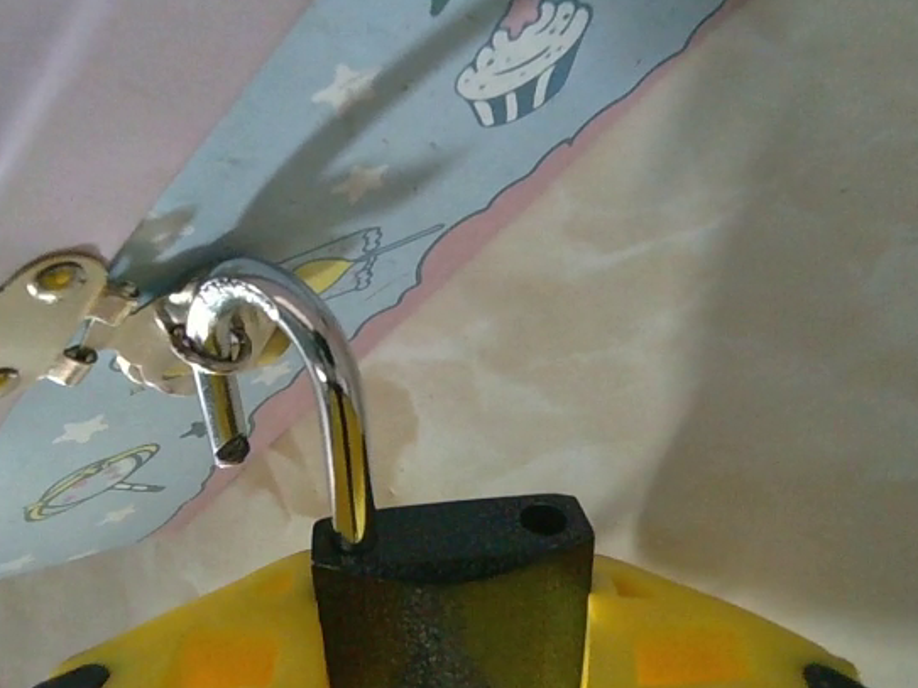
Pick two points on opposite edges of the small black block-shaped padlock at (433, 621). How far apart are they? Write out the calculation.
True size ≈ 3.0 cm
Endpoints: (323, 632), (585, 607)
Size in pixels = √((585 − 323)² + (632 − 607)²) = 263 px
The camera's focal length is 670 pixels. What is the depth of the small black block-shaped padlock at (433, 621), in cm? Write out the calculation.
Distance = focal length × true size / size in pixels = 670 × 3.0 / 263 = 7.6 cm
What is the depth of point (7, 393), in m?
0.077
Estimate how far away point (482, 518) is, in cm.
8.1
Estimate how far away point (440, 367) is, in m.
0.115
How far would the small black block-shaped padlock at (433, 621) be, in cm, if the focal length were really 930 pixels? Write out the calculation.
Distance = focal length × true size / size in pixels = 930 × 3.0 / 263 = 10.6 cm
